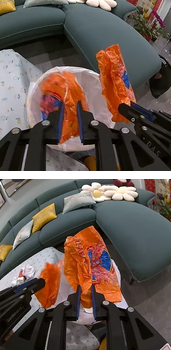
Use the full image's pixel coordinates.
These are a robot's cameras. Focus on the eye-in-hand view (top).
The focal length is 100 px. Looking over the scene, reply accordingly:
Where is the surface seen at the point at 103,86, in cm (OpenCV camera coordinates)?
(2.8, 0.1, 15.8)

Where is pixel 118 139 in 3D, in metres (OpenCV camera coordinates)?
(0.028, 0.044, 0.071)

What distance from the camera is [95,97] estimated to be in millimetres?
368

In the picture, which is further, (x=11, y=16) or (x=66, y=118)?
(x=11, y=16)

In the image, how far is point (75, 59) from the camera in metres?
0.972

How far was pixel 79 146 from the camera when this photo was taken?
205 mm

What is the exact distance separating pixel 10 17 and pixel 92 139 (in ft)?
3.057

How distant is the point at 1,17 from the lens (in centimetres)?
46.2

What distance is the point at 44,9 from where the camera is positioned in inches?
24.80

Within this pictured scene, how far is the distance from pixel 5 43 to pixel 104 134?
896 millimetres

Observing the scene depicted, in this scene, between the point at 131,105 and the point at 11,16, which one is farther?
the point at 11,16

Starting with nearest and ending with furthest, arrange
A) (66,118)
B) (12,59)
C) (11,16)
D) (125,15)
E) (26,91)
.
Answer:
1. (66,118)
2. (26,91)
3. (12,59)
4. (11,16)
5. (125,15)

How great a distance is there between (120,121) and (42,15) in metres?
0.856

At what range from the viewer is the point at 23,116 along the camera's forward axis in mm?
223

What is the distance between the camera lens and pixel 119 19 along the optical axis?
89.1cm

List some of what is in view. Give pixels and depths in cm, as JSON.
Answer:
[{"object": "blurred orange wrapper", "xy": [68, 92], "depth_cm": 13.1}, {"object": "white-lined bin", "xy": [100, 102], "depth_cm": 34.9}]

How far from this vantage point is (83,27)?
61.1 cm

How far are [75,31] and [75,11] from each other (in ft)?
1.022
